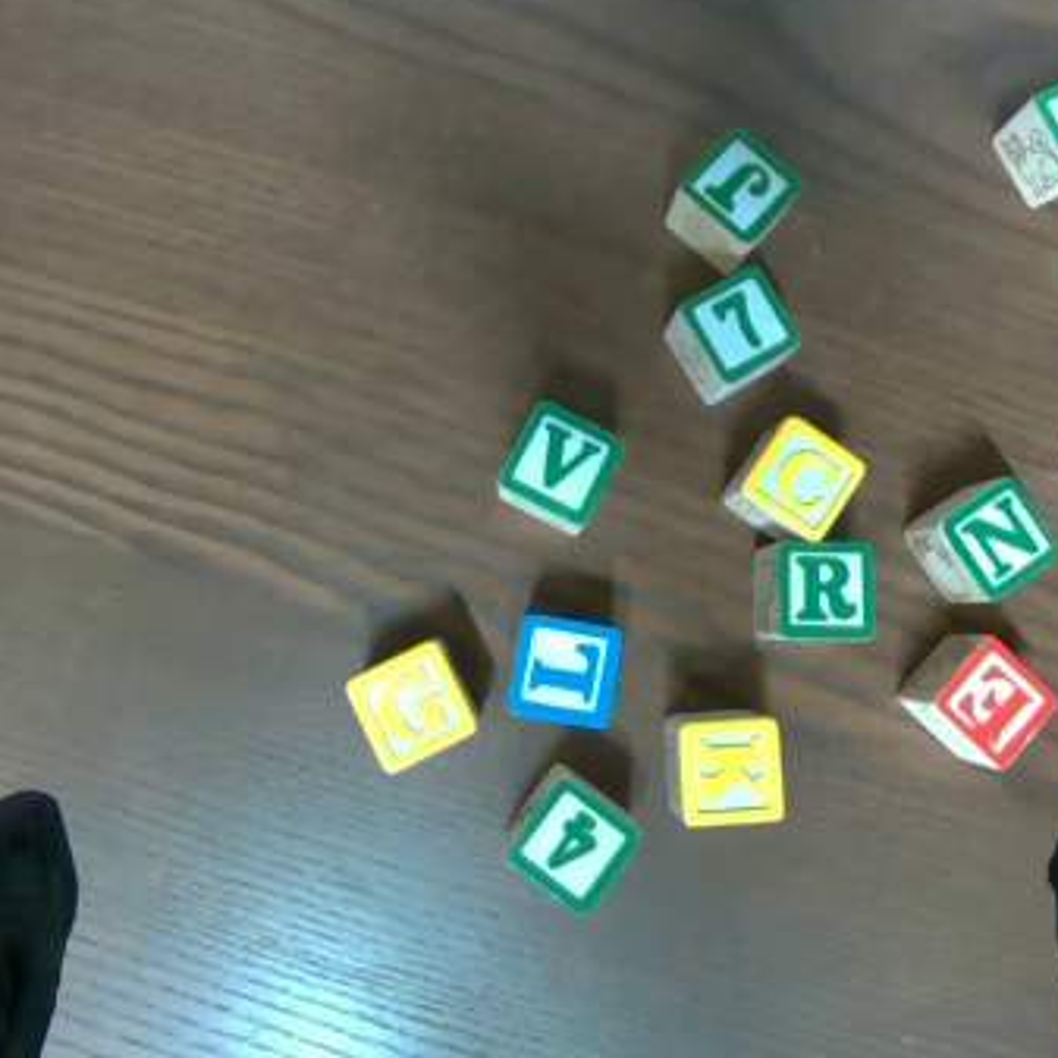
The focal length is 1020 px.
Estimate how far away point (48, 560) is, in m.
0.330
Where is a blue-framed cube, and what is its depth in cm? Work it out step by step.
Position in the image: (560, 692)
Endpoints: (558, 724), (575, 619)
Span in pixels = sqrt((575 - 558)**2 + (724 - 619)**2) = 106 px
True span ~ 3.1 cm
Depth = focal length * true span / span in pixels = 1020 * 3.1 / 106 = 29.8 cm
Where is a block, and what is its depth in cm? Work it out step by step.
Position in the image: (977, 698)
Endpoints: (940, 738), (1018, 660)
Span in pixels = sqrt((1018 - 940)**2 + (738 - 660)**2) = 110 px
True span ~ 3.4 cm
Depth = focal length * true span / span in pixels = 1020 * 3.4 / 110 = 31.5 cm
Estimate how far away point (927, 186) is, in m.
0.364
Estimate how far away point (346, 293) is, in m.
0.348
